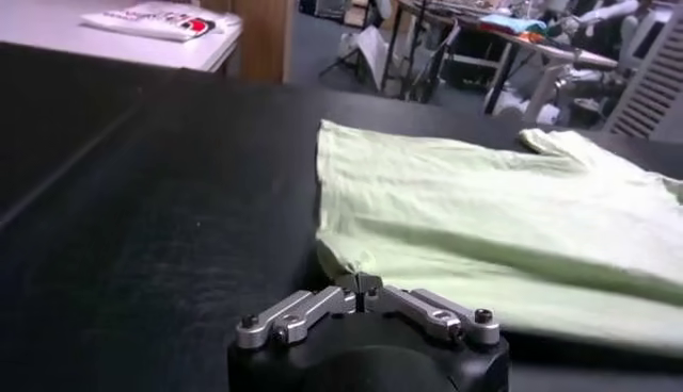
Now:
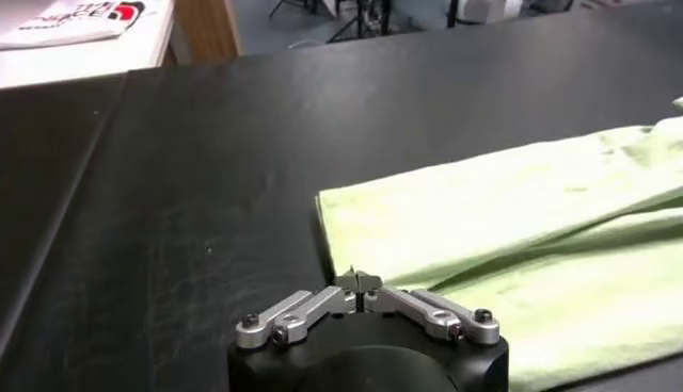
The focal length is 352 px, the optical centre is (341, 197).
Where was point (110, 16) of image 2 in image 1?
[183, 24]
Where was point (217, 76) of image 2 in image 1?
[258, 91]
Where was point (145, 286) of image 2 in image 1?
[126, 236]
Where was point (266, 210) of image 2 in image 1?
[264, 207]
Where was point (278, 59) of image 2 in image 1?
[317, 93]
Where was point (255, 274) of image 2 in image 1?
[235, 257]
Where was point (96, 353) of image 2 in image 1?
[54, 280]
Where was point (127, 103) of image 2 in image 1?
[171, 90]
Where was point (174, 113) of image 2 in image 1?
[210, 109]
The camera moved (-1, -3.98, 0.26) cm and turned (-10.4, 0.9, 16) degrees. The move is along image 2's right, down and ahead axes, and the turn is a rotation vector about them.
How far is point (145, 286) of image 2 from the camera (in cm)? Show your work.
Match in image 1: (126, 236)
Lens distortion: small
Corrected for the turn = (126, 236) rotated by (10.4, -0.9, -16) degrees = (133, 231)
Disparity in y = 231 - 286 = -55 px
Pixels from centre = 231 - 197 = 34 px
Depth = (focal length * move down - pixels from centre * move ahead) / disparity = (352 * (-3.98) - 34 * 0.26) / (-55) = (-1400.96 - 8.84) / (-55) = -1409.8 / (-55) = 25.6 cm
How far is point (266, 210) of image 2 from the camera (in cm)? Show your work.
Match in image 1: (264, 207)
Lens distortion: small
Corrected for the turn = (264, 207) rotated by (10.4, -0.9, -16) degrees = (255, 165)
Disparity in y = 165 - 210 = -45 px
Pixels from centre = 165 - 197 = -32 px
Depth = (focal length * move down - pixels from centre * move ahead) / disparity = (352 * (-3.98) - (-32) * 0.26) / (-45) = (-1400.96 - (-8.32)) / (-45) = -1392.64 / (-45) = 30.9 cm
